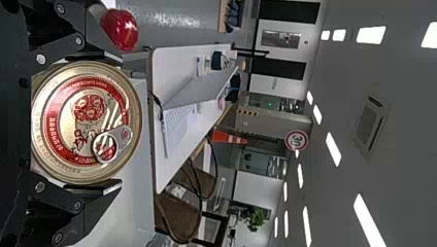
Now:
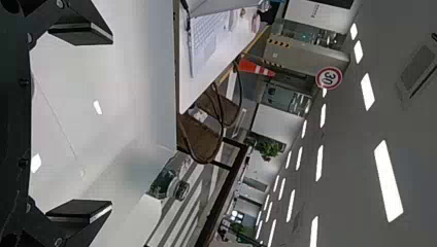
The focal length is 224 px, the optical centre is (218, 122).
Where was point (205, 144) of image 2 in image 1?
[185, 222]
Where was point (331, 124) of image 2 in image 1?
[309, 183]
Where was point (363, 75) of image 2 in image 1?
[326, 134]
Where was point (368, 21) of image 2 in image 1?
[319, 89]
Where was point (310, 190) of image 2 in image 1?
out of view
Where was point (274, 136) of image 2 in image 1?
[258, 203]
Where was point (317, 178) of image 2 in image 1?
[308, 244]
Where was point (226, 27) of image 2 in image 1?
[195, 110]
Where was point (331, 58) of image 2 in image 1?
[296, 121]
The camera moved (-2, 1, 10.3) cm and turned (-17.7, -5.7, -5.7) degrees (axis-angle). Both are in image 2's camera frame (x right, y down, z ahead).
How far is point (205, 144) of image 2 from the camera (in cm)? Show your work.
Match in image 1: (185, 222)
Lens distortion: small
Corrected for the turn = (185, 222) rotated by (17.7, 5.7, 5.7) degrees = (204, 144)
Shift in x = 204 − 205 = -1 px, too small to triangulate
Depth by eye ≈ 158.6 cm
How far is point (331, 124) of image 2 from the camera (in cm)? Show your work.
Match in image 1: (309, 183)
Lens distortion: small
Corrected for the turn = (309, 183) rotated by (17.7, 5.7, 5.7) degrees = (329, 123)
Shift in x = 329 − 331 = -2 px, too small to triangulate
Depth by eye ≈ 592.7 cm
